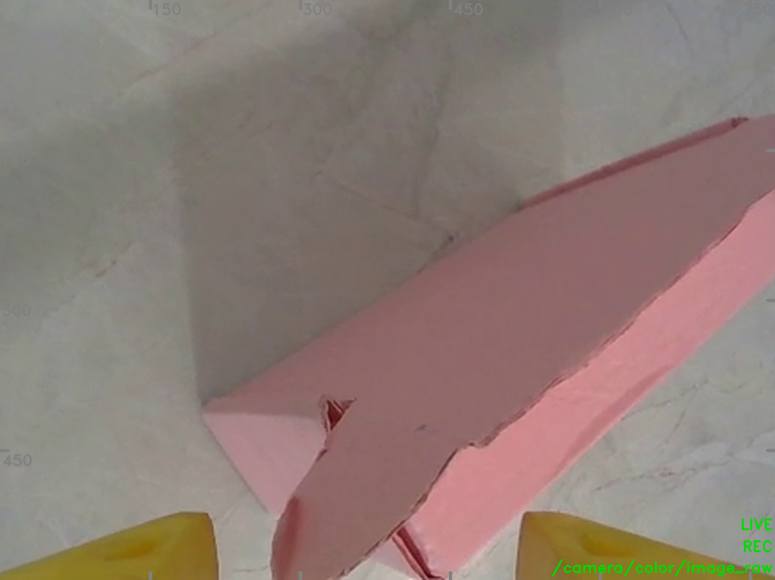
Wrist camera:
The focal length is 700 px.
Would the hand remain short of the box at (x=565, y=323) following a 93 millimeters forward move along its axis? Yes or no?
no
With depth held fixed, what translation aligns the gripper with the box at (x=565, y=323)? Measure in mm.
Move 36 millimeters to the right and 13 millimeters up.
